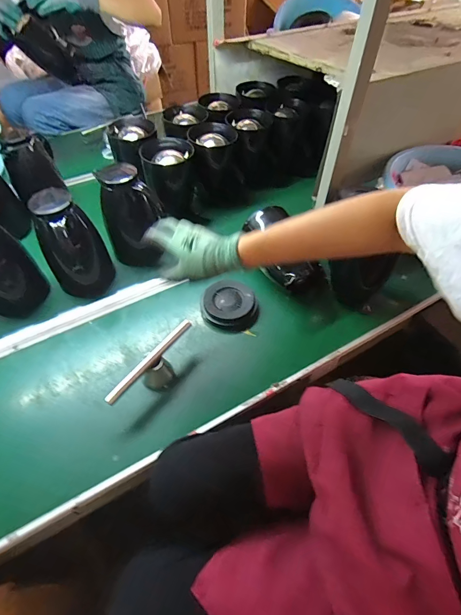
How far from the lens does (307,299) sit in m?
0.758

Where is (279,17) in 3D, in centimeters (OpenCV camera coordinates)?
(20.7, -122.4, 140.8)

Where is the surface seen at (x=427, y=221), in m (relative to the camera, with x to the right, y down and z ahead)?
(0.199, -0.087, 0.336)

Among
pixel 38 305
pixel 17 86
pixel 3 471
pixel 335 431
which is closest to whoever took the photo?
pixel 335 431

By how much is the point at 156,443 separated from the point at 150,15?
4.503 feet

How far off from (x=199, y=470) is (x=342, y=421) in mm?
227

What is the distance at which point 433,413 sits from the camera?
0.427 m

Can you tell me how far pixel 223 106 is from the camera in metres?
1.008

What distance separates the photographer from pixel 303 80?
1056 mm

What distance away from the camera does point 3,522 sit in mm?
505

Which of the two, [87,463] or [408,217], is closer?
[408,217]

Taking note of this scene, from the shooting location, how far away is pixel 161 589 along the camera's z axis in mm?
437

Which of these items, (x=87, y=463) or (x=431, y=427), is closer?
(x=431, y=427)

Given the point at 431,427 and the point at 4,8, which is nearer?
the point at 431,427

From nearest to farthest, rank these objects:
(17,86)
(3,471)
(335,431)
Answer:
(335,431)
(3,471)
(17,86)

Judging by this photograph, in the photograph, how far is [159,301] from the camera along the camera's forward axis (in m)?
0.746

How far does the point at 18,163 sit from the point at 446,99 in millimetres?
1270

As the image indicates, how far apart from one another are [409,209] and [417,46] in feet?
2.732

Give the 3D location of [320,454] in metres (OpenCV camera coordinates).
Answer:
(0.127, 0.207, 0.468)

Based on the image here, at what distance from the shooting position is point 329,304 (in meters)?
0.756

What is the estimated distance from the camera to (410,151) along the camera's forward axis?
35.86 inches

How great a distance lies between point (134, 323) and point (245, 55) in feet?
2.955

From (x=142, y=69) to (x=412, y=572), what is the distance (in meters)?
2.078
